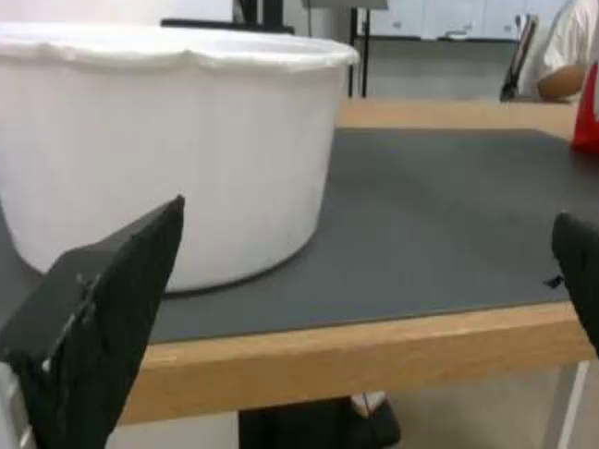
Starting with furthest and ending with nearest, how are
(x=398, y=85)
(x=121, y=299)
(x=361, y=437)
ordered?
(x=398, y=85)
(x=361, y=437)
(x=121, y=299)

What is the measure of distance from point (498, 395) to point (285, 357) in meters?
1.469

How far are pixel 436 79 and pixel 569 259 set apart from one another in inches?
128.68

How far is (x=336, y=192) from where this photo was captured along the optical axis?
411mm

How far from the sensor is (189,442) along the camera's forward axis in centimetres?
106.7

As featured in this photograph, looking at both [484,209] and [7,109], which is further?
[484,209]

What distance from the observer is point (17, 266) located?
0.943 feet

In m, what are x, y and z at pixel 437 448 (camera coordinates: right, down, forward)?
(0.413, 0.501, 1.310)

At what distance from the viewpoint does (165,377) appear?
0.234 meters

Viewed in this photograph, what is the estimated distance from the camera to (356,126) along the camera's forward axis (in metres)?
0.641

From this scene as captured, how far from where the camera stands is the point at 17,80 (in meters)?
0.218

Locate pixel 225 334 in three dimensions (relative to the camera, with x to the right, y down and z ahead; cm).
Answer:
(-3.9, 4.5, 24.6)

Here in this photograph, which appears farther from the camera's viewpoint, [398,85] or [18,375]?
[398,85]

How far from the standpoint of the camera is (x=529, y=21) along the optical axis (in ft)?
6.909

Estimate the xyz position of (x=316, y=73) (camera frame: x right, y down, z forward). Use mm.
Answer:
(10, -63, 250)

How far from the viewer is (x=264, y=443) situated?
1235mm

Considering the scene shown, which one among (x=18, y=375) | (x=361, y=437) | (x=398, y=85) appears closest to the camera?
(x=18, y=375)

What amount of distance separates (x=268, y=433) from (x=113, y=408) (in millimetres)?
1242

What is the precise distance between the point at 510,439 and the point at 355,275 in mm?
1303

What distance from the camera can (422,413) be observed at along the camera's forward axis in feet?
4.655

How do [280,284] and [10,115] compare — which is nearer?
[10,115]

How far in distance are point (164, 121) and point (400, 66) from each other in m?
3.050
